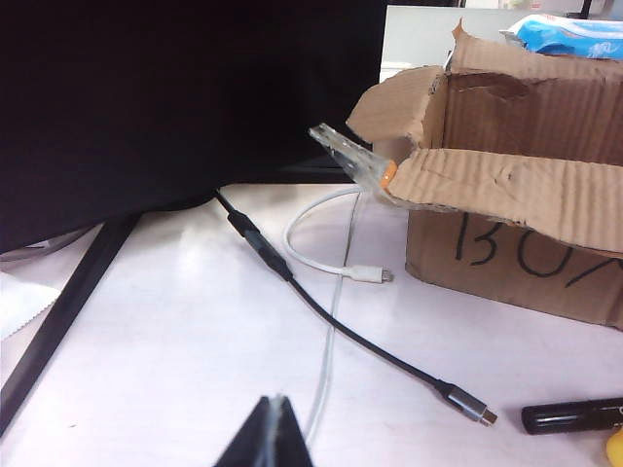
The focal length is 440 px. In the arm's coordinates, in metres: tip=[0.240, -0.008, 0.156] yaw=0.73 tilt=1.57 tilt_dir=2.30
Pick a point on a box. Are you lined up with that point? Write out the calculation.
Box: pixel (516, 194)
Going straight down, the gripper lands: below the image
Offset right in the image ≈ 0.111 m
Offset up in the image ≈ 0.151 m
Image right, in the arm's axes = (cos(yaw), sin(yaw)) = (cos(0.73), sin(0.73)) = (0.745, 0.667)
Image up, in the arm's axes = (-sin(yaw), cos(yaw)) = (-0.667, 0.745)
Move = offset right * image right + offset up * image up = 0.111 * (0.745, 0.667) + 0.151 * (-0.667, 0.745) = (-0.018, 0.187) m
Target = tip + move = (0.240, -0.008) + (-0.018, 0.187) = (0.222, 0.179) m
Length of the move = sqrt((-0.018)^2 + 0.187^2) = 0.188 m
Lined up (within 0.02 m)? 0.188 >= 0.02, so no
